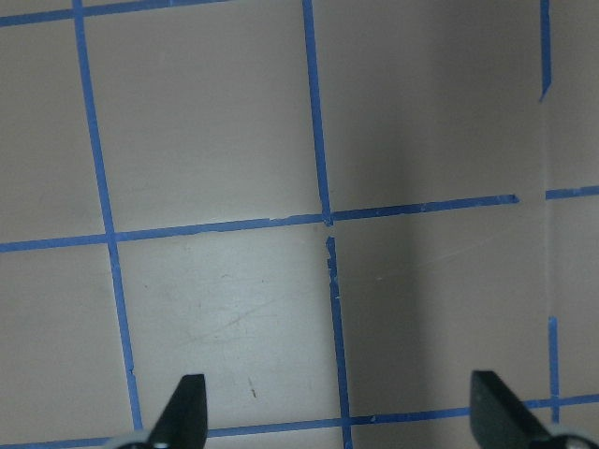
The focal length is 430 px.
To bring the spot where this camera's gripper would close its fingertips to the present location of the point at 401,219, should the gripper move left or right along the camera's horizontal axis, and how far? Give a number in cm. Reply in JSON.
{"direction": "right", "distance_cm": 9.5}

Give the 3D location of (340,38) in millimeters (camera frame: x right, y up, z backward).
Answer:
(40, 195, -451)

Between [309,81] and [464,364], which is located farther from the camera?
[464,364]

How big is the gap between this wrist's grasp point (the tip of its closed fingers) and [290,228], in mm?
320

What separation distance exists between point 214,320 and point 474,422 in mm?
381

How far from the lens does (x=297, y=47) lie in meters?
0.452

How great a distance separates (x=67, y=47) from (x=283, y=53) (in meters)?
0.226

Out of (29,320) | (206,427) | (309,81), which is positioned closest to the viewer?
(206,427)

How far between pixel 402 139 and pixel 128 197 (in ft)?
0.992

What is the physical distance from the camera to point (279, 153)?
465 millimetres

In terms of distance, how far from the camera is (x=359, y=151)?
0.464 m

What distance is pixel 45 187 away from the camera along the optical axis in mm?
472

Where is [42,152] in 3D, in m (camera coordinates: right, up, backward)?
(-0.280, 0.080, -0.468)

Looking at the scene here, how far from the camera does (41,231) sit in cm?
47.8

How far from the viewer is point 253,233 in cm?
47.6

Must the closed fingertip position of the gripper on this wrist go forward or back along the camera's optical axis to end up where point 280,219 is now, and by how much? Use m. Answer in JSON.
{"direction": "forward", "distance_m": 0.314}

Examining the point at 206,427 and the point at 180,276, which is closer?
the point at 206,427

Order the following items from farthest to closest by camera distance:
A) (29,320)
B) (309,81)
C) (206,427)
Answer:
(29,320) > (309,81) > (206,427)

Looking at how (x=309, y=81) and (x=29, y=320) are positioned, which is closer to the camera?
(x=309, y=81)

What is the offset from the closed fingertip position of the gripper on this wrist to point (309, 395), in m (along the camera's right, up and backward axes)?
(-0.004, -0.136, -0.337)

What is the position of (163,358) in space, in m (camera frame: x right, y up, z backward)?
(-0.158, -0.151, -0.494)

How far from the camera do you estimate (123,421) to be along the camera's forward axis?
0.504 meters

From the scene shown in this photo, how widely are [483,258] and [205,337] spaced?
32.1 cm

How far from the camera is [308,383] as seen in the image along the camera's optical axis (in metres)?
0.496

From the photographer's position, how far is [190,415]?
126 millimetres

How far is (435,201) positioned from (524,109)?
0.132 m

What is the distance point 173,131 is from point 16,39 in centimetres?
19.0
